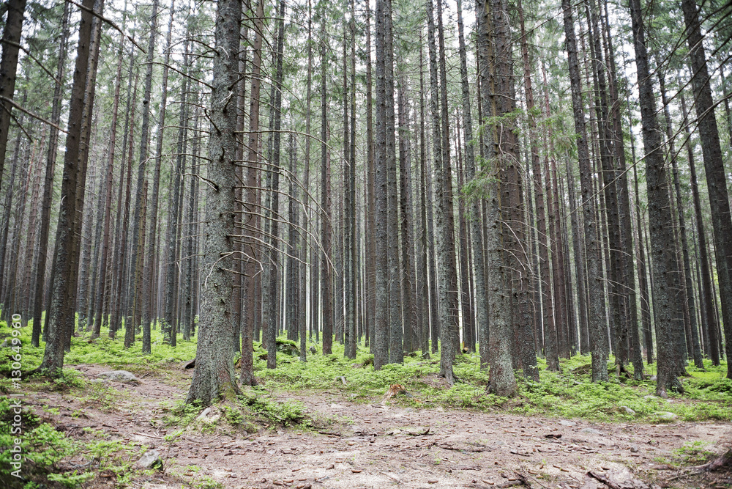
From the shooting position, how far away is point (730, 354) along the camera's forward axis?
1202 cm

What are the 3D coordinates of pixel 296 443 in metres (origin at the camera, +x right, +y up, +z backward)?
(-0.96, -2.74, -5.52)

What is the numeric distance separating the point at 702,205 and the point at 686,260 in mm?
11722

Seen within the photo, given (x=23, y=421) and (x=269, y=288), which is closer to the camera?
(x=23, y=421)

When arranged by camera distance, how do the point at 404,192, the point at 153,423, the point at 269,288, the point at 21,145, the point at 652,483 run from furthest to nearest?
the point at 21,145 → the point at 404,192 → the point at 269,288 → the point at 153,423 → the point at 652,483

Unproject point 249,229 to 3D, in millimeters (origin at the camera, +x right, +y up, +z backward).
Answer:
(-1797, 237, -6156)

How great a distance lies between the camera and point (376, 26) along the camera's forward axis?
12.8 meters

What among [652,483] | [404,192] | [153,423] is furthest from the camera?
[404,192]

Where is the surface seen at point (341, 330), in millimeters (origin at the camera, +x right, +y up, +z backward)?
(-1606, -5610, -26203)

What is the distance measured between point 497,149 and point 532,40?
12.1 metres

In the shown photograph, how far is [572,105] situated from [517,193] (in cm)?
318

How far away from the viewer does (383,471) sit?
14.1 ft

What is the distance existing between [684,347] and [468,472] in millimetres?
21960

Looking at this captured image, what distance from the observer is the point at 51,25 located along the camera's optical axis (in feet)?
41.8

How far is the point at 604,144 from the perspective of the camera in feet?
40.3

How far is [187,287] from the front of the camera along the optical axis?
765 inches

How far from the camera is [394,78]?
624 inches

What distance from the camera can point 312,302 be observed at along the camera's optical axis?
34.9m

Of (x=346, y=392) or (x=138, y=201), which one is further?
(x=138, y=201)

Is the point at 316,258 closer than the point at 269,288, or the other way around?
the point at 269,288

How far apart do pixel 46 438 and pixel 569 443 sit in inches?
258

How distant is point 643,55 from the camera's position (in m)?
10.3

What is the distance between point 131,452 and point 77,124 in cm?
737
